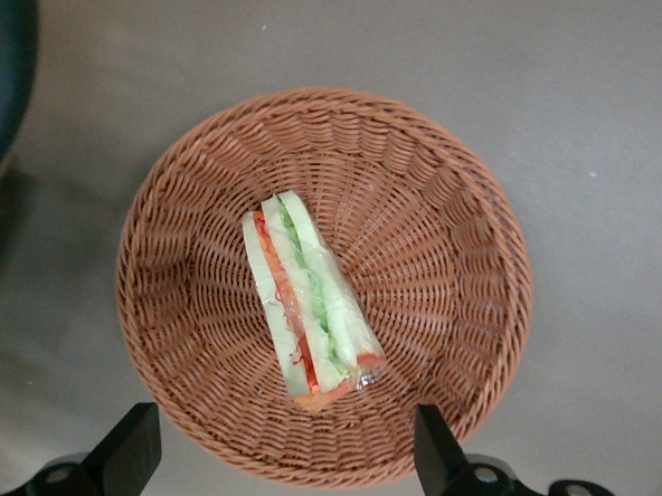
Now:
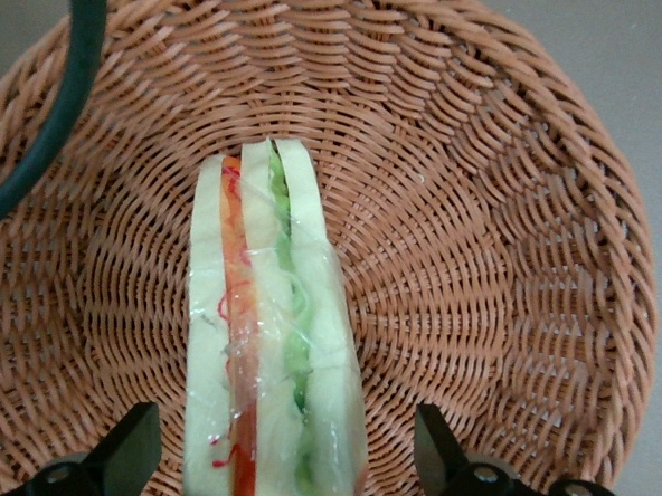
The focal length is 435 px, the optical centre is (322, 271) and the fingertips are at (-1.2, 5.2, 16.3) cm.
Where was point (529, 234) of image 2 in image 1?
[468, 248]
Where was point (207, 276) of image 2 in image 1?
[265, 283]
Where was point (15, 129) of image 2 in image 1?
[154, 203]
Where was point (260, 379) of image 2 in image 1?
[303, 323]
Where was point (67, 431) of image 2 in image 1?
[180, 353]
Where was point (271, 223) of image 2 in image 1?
[289, 245]
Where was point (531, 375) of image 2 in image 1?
[468, 333]
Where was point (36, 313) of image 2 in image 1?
[163, 284]
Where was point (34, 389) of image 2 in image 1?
[165, 327]
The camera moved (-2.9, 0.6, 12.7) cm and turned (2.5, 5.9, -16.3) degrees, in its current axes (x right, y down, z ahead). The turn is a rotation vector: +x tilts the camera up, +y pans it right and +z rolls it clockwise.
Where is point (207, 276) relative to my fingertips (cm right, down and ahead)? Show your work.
In image 1: (265, 283)
Lens distortion: small
Without the rotation = (265, 283) rotated by (-2.5, -5.9, 16.3) degrees = (215, 279)
Shift in x = 215 - 207 = 8 px, too small to triangulate
Estimated depth ~ 14.4 cm
Right of the camera = (x - centre x) * depth / focal length = (207 - 322) * 14.4 / 435 = -3.8 cm
Down from the camera = (y - centre y) * depth / focal length = (276 - 271) * 14.4 / 435 = 0.2 cm
Offset = (right, down, depth) - fingertips = (-3.8, 0.2, 14.4) - (-1.2, 5.2, 16.3) = (-2.6, -5.0, -1.9) cm
Would the fingertips close on that exact spot? no
